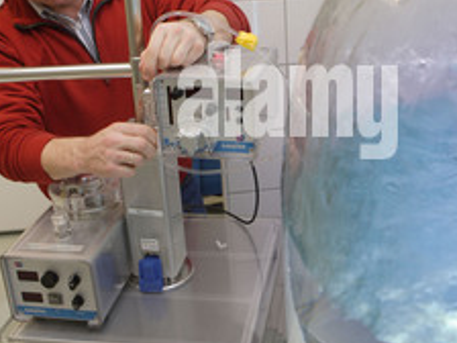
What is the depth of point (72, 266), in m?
0.882
